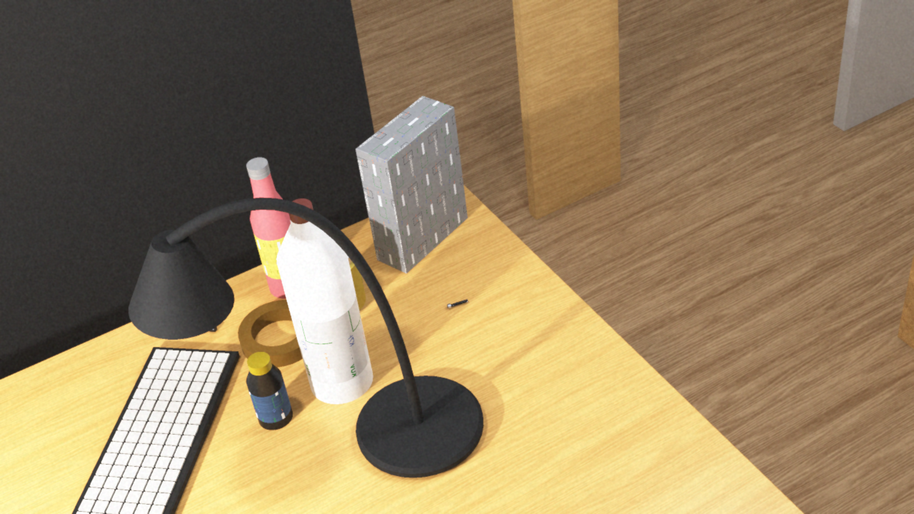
Give me the depth of the surface at (450,163).
a. 0.41 m
b. 0.86 m
c. 1.81 m
=> c
Checking: how far is the box at (413,183) from the surface at (251,375)?
a. 0.38 m
b. 0.20 m
c. 0.11 m
=> a
Please tell me the depth of the box at (413,183) as seen from the camera.
a. 1.23 m
b. 1.75 m
=> b
What margin of depth does the surface at (48,360) have over the bottle at (324,312)?
a. 0.11 m
b. 0.05 m
c. 0.23 m
d. 0.02 m
=> c
What's the z-distance of the surface at (251,375) from the camera?
a. 0.78 m
b. 1.11 m
c. 1.56 m
d. 0.56 m
=> c
